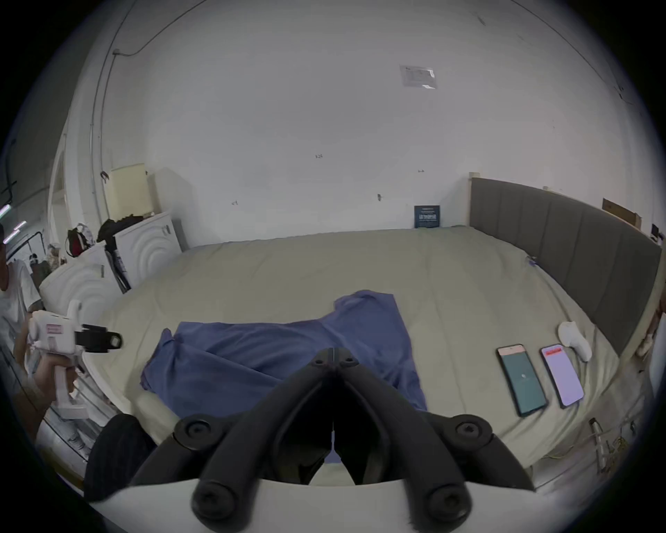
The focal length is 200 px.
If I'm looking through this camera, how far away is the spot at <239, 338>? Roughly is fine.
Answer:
41cm
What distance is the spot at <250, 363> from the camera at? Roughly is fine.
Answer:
35cm
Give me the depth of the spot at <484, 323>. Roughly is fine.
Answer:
37cm
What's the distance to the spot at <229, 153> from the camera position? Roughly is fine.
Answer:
108cm
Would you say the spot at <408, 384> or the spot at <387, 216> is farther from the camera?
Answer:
the spot at <387, 216>
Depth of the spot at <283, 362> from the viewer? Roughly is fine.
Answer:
36cm
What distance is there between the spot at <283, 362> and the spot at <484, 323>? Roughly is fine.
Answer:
47cm
